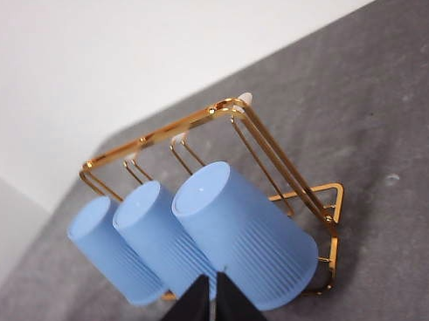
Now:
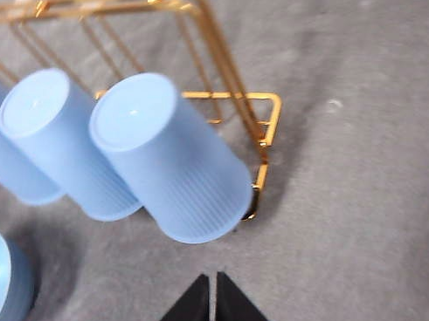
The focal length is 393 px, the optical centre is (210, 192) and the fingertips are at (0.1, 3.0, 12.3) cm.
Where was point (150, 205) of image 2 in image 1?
[223, 267]
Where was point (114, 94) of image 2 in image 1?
[189, 182]
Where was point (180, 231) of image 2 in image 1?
[254, 294]
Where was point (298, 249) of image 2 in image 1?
[378, 310]
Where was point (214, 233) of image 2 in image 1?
[286, 295]
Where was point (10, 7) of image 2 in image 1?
[123, 148]
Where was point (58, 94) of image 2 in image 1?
[152, 194]
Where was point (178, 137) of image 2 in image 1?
[234, 199]
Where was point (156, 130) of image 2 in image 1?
[216, 194]
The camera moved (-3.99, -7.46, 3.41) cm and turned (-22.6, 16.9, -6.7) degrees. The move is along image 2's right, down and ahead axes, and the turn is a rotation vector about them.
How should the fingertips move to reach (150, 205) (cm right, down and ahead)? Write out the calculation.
Match in image 1: (223, 267)
Lens distortion: small
Without the rotation = (223, 267) rotated by (22.6, -16.9, 6.7) degrees = (103, 103)
Disparity in y = 103 - 205 = -102 px
Pixels from centre = 103 - 192 = -89 px
Depth = (focal length × move down - pixels from centre × move ahead) / disparity = (393 × (-7.46) - (-89) × 3.41) / (-102) = (-2931.78 - (-303.49)) / (-102) = -2628.29 / (-102) = 25.8 cm
Right of the camera = (x - centre x) × depth / focal length = (150 - 210) × 25.8 / 393 = -3.9 cm
Down from the camera = (y - centre y) × depth / focal length = (205 - 192) × 25.8 / 393 = 0.9 cm
Offset = (right, down, depth) - fingertips = (-3.9, 0.9, 25.8) - (0.1, 3.0, 12.3) = (-4.0, -2.1, 13.5) cm
If I closed now, would that point be between the fingertips? no
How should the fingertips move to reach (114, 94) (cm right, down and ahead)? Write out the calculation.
Match in image 1: (189, 182)
Lens distortion: small
Without the rotation = (189, 182) rotated by (22.6, -16.9, 6.7) degrees = (69, -1)
Disparity in y = -1 - 94 = -95 px
Pixels from centre = -1 - 192 = -193 px
Depth = (focal length × move down - pixels from centre × move ahead) / disparity = (393 × (-7.46) - (-193) × 3.41) / (-95) = (-2931.78 - (-658.13)) / (-95) = -2273.65 / (-95) = 23.9 cm
Right of the camera = (x - centre x) × depth / focal length = (114 - 210) × 23.9 / 393 = -5.8 cm
Down from the camera = (y - centre y) × depth / focal length = (94 - 192) × 23.9 / 393 = -6.0 cm
Offset = (right, down, depth) - fingertips = (-5.8, -6.0, 23.9) - (0.1, 3.0, 12.3) = (-5.9, -9.0, 11.6) cm
If I closed now, would that point be between the fingertips? no
